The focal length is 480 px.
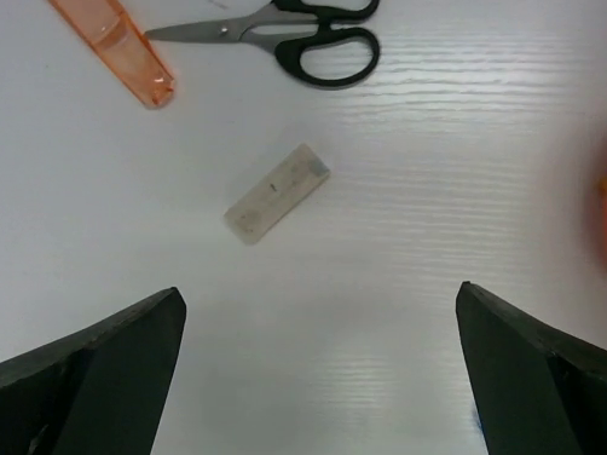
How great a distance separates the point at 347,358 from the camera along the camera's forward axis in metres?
0.248

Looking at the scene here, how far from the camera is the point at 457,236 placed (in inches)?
9.30

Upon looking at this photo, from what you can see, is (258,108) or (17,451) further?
(258,108)

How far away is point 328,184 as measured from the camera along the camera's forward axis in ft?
0.789

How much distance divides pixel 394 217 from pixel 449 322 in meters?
0.061

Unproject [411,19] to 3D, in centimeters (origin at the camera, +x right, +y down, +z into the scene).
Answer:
(5.2, -10.0, 22.8)

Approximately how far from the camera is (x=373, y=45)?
0.749ft

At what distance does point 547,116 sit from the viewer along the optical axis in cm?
22.6

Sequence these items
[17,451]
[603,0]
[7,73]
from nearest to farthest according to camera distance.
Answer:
[17,451]
[603,0]
[7,73]

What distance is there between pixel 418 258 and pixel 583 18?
139 millimetres

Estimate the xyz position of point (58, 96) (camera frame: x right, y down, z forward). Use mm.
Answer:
(-124, -66, 250)

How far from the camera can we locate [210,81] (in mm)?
241

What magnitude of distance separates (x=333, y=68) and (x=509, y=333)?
0.169m

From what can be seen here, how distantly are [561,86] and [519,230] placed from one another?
73 mm

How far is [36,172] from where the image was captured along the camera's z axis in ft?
0.837

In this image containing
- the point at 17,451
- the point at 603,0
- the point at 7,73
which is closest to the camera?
the point at 17,451

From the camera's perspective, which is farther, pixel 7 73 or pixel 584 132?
pixel 7 73

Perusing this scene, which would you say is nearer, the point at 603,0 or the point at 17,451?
the point at 17,451

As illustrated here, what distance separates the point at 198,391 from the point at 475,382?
0.565 feet

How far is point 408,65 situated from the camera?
0.756 feet

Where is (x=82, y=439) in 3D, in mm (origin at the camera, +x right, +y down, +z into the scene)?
(-42, 41, 93)

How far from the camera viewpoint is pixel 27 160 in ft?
0.837

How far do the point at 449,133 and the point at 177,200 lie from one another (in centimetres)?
14.1
